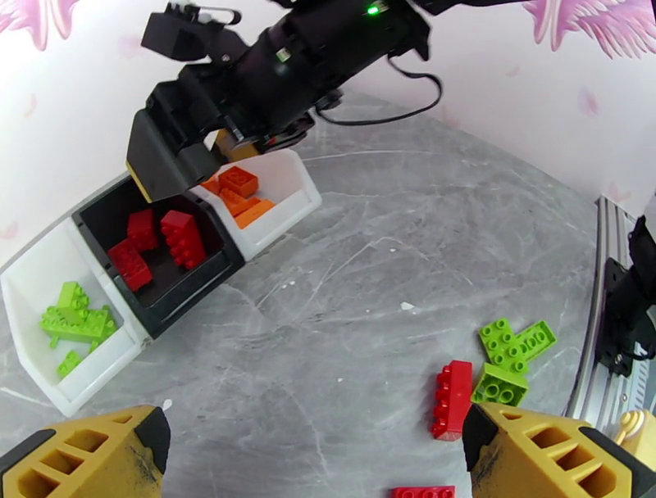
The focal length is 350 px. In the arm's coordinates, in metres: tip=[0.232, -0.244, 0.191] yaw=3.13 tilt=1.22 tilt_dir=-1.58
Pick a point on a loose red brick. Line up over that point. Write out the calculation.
Loose red brick: pixel (452, 400)
Spot straight below the gripper: (318, 482)
Offset right in the picture ≈ 0.105 m
Offset up in the picture ≈ 0.056 m
Picture right, in the arm's axes = (cos(yaw), sin(yaw)) = (cos(3.13), sin(3.13)) = (-1.000, 0.012)
Picture up, in the arm's axes = (-sin(yaw), cos(yaw)) = (-0.012, -1.000)
Move = offset right × picture right + offset up × picture up = 0.105 × (-1.000, 0.012) + 0.056 × (-0.012, -1.000) = (-0.106, -0.055) m
Goal = tip + move = (0.232, -0.244) + (-0.106, -0.055) = (0.126, -0.299) m
Distance to move = √((-0.106)² + (-0.055)²) = 0.119 m
Lined up to begin with (within 0.02 m)? 0.119 ≥ 0.02, so no
